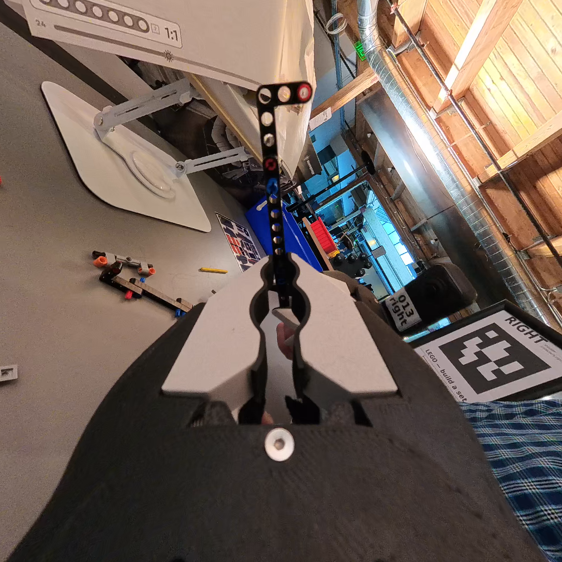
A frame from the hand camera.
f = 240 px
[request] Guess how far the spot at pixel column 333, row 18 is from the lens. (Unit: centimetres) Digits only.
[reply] 411.0
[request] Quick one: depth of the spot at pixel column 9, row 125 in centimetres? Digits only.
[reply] 20.7
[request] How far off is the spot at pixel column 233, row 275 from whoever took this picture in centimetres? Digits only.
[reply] 44.5
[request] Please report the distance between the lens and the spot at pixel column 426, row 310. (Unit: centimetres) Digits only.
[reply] 22.5
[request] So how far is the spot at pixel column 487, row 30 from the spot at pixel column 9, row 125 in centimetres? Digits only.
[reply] 400.4
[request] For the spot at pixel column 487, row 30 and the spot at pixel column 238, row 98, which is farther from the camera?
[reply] spot at pixel column 487, row 30
